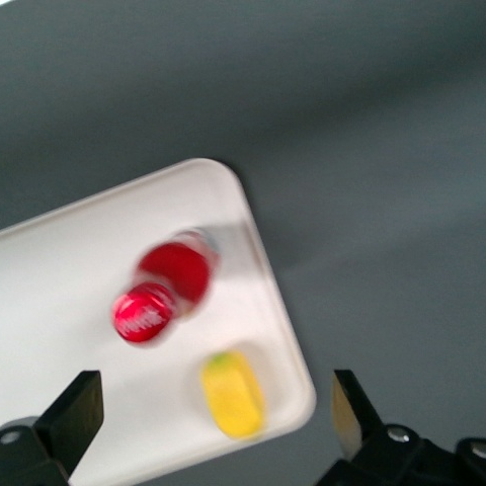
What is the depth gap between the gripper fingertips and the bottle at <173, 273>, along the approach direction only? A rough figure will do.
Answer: about 8 centimeters
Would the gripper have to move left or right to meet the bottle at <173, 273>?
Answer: left
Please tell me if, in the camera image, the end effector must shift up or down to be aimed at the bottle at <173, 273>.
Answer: up
